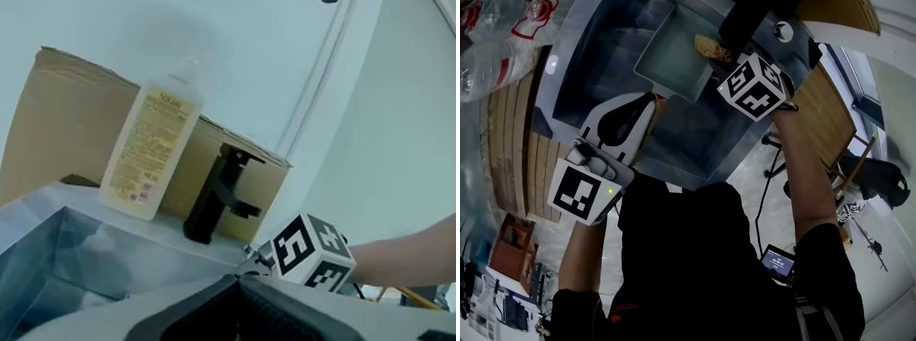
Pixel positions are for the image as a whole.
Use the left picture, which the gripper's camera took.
Is the cardboard box at pixel (58,128) or is the soap bottle at pixel (152,149) the farther one from the camera?
=> cardboard box
Judging by the image, how wide do you think the soap bottle at pixel (152,149) is, in centimetres? Leave out the unit.
=> 9.3
